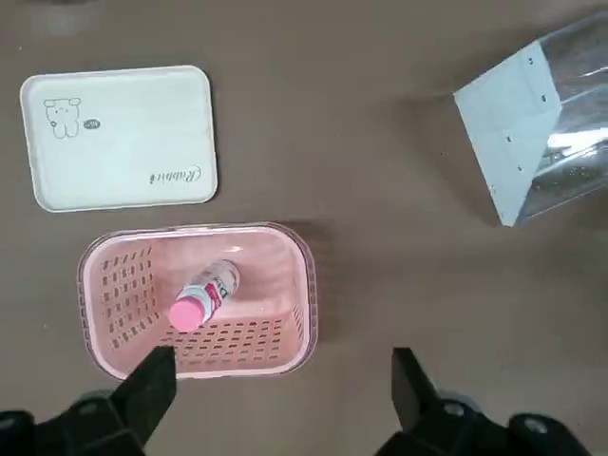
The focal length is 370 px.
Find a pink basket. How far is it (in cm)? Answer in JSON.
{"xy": [134, 273], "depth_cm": 56.3}
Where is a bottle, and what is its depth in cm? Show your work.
Pixel: (214, 285)
Edge pixels: (189, 282), (217, 308)
Apparent span = sqrt((217 - 189)^2 + (308 - 282)^2) = 38 px
Physical span: about 5.0 cm
Depth = focal length * physical span / apparent span = 370 * 5.0 / 38 = 48.7 cm
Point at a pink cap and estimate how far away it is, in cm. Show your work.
Pixel: (186, 313)
Edge pixels: (174, 327), (199, 302)
Apparent span = sqrt((199 - 174)^2 + (327 - 302)^2) = 35 px
Physical span: about 4.1 cm
Depth = focal length * physical span / apparent span = 370 * 4.1 / 35 = 43.3 cm
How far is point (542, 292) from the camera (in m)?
0.640
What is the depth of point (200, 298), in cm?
45.4
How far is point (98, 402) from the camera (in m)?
0.101
